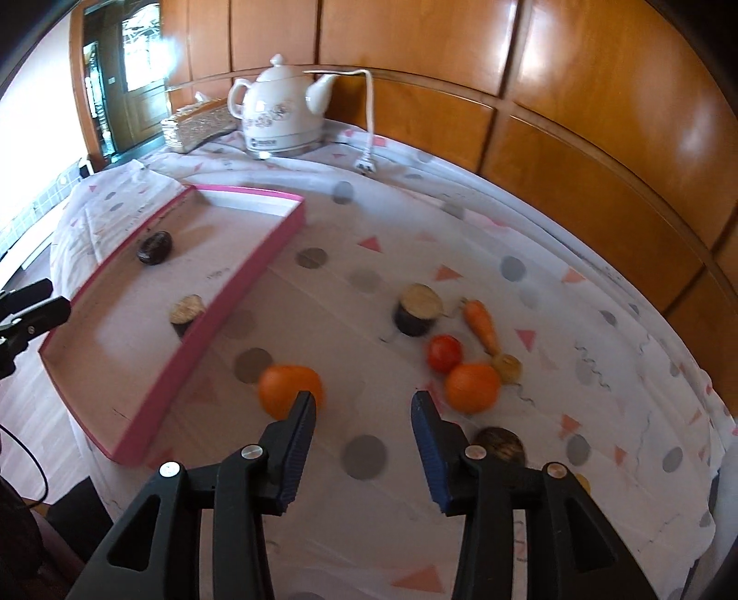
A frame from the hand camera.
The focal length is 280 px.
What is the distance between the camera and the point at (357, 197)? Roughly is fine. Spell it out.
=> thirty-two centimetres
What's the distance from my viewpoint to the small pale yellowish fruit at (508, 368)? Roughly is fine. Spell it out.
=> twenty centimetres
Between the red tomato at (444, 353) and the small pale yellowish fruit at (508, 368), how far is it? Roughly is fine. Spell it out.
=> six centimetres
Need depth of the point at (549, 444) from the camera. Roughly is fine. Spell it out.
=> eighteen centimetres
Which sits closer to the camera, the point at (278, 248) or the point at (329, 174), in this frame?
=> the point at (278, 248)
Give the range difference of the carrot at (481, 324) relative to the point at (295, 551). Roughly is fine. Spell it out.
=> ten centimetres
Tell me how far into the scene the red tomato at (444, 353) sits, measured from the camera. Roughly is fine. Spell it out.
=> twenty centimetres
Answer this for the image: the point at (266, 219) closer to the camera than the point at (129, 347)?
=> no
